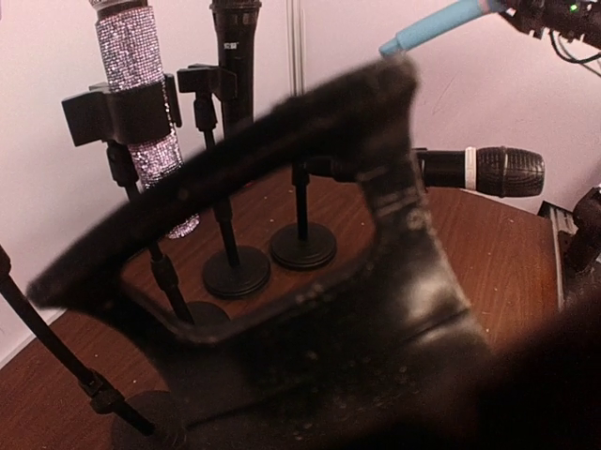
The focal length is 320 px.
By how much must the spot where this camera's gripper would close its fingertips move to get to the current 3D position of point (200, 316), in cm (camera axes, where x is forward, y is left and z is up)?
(31.1, 14.8, -5.9)

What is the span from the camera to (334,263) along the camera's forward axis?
50.7 cm

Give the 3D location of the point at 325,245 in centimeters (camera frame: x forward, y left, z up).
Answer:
(51.8, -2.7, -1.7)

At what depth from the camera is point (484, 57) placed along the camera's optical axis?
1.780ft

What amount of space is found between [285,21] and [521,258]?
2.572 ft

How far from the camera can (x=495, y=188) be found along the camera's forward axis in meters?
0.231

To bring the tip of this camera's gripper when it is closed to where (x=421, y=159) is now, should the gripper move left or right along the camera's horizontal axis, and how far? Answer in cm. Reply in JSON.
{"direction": "right", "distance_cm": 9.8}

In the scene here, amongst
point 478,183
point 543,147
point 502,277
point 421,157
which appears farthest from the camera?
point 543,147

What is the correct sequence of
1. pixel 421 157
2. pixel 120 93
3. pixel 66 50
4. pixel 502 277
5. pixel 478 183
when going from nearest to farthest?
pixel 120 93
pixel 478 183
pixel 421 157
pixel 66 50
pixel 502 277

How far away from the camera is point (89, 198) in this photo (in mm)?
451

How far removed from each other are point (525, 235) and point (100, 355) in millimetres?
781

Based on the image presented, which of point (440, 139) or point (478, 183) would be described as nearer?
point (478, 183)

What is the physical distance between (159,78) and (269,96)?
63.6 centimetres

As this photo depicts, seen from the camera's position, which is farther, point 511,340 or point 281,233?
point 281,233

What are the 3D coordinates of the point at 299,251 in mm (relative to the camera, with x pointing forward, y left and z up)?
(506, 16, -28)

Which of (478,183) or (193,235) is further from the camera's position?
(193,235)

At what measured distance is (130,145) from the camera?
0.648 ft

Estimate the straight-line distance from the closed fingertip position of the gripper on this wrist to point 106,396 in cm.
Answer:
19.4

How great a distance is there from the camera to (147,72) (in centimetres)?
17.0

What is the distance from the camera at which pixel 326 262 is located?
50.0 centimetres

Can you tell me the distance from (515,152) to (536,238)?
17.50 inches

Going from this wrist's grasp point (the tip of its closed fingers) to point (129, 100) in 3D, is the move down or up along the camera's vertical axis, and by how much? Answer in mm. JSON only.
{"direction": "up", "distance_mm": 140}

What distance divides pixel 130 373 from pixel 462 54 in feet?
2.777

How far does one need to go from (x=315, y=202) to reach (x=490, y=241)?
0.363 meters

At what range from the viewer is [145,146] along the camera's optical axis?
0.198 metres

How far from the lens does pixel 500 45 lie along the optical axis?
0.507m

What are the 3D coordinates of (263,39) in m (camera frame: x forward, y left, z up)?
(0.665, 0.110, 0.473)
